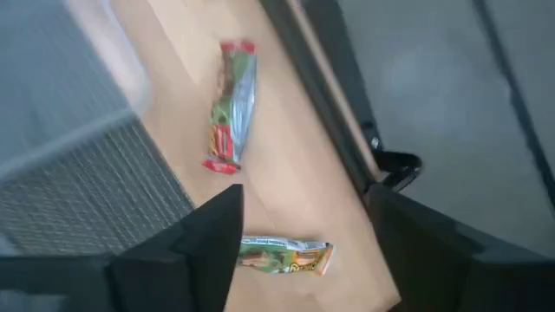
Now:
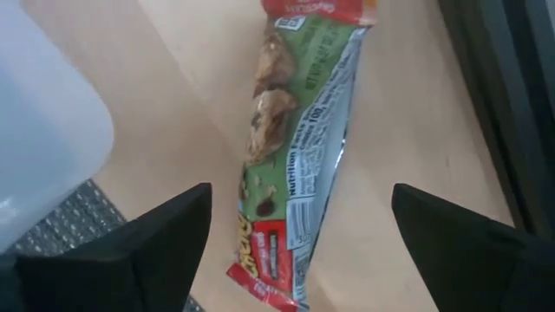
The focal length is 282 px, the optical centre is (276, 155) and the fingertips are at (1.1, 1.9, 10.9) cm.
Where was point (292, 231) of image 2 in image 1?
[232, 131]
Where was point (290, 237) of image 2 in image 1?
[232, 133]
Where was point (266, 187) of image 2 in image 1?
[222, 112]
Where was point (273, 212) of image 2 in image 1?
[225, 122]
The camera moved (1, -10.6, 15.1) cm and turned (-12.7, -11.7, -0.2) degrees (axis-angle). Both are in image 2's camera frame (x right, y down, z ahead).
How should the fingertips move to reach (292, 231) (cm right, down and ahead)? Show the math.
Match in image 1: (232, 131)
Lens distortion: small
With the camera's turn undone = (232, 131) rotated by (12.7, 11.7, 0.2) degrees = (290, 66)
Shift in y = 66 − 231 = -165 px
Pixels from centre = 66 − 155 = -89 px
Depth = (focal length × move down − pixels from centre × move ahead) / shift = (282 × (-10.6) − (-89) × 15.1) / (-165) = (-2989.2 − (-1343.9)) / (-165) = -1645.3 / (-165) = 10.0 cm
Right of the camera = (x − centre x) × depth / focal length = (292 − 276) × 10.0 / 282 = 0.6 cm
Down from the camera = (y − centre y) × depth / focal length = (231 − 155) × 10.0 / 282 = 2.7 cm
Offset = (right, down, depth) − fingertips = (0.6, 2.7, 10.0) − (1.1, 1.9, 10.9) = (-0.5, 0.8, -0.9) cm
Is that point where the fingertips would close? yes
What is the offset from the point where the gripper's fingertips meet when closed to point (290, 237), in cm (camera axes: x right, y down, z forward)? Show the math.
Match in image 1: (232, 133)
Lens distortion: small
With the camera's turn undone = (232, 133) rotated by (12.7, 11.7, 0.2) degrees = (290, 68)
Shift in y = 68 − 237 = -169 px
Pixels from centre = 68 − 155 = -87 px
Depth = (focal length × move down − pixels from centre × move ahead) / shift = (282 × (-10.6) − (-87) × 15.1) / (-169) = (-2989.2 − (-1313.7)) / (-169) = -1675.5 / (-169) = 9.9 cm
Right of the camera = (x − centre x) × depth / focal length = (290 − 276) × 9.9 / 282 = 0.5 cm
Down from the camera = (y − centre y) × depth / focal length = (237 − 155) × 9.9 / 282 = 2.9 cm
Offset = (right, down, depth) − fingertips = (0.5, 2.9, 9.9) − (1.1, 1.9, 10.9) = (-0.6, 1.0, -1.0) cm
Is that point where the fingertips would close? yes
